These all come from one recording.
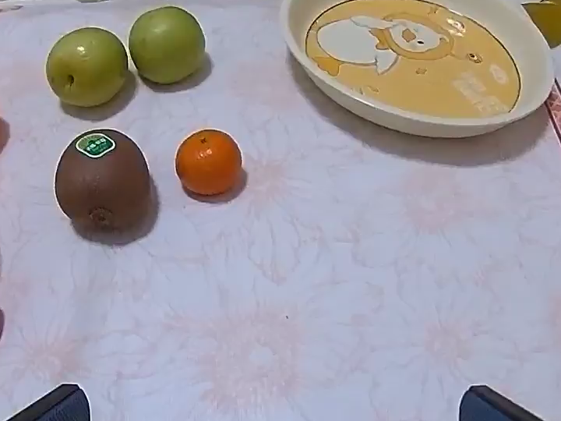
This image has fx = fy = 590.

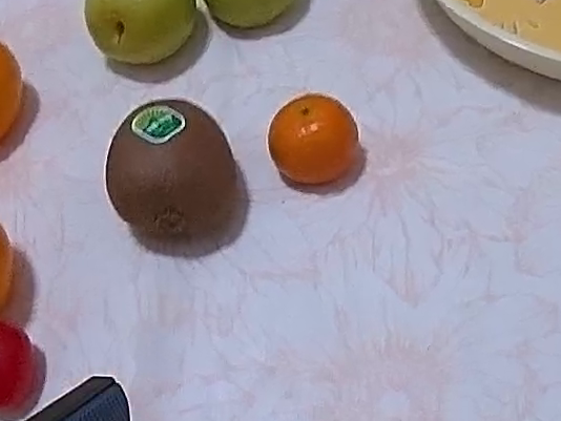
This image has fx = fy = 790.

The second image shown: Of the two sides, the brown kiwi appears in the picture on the left.
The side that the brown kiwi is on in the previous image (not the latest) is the left.
